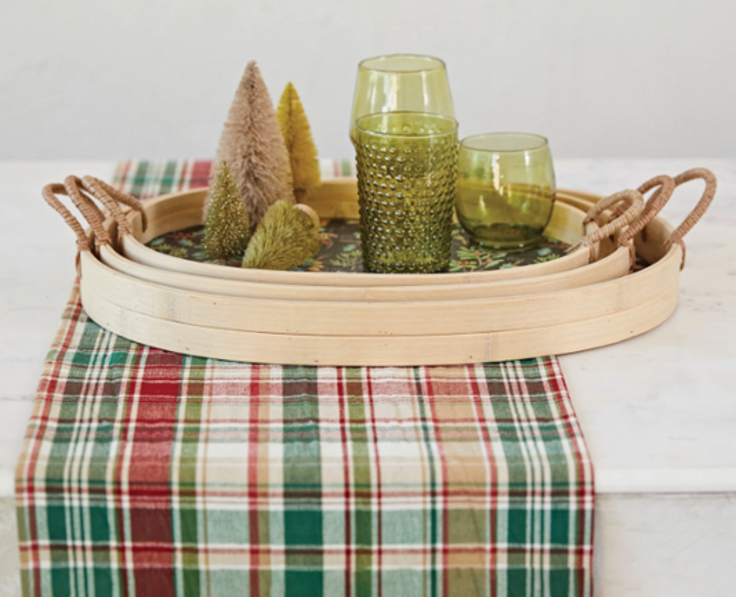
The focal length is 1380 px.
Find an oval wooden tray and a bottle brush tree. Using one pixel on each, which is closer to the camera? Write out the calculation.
Oval wooden tray: at (387, 317), depth ≈ 104.2 cm
Bottle brush tree: at (254, 147), depth ≈ 120.6 cm
Comparison: 104.2 < 120.6
Closer to the camera: oval wooden tray
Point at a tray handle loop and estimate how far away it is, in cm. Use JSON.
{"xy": [663, 201], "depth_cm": 114.6}
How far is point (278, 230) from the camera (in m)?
1.16
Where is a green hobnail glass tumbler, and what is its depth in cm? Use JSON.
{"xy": [406, 191], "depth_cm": 112.9}
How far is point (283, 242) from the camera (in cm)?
115.9
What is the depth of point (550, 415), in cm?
100.0
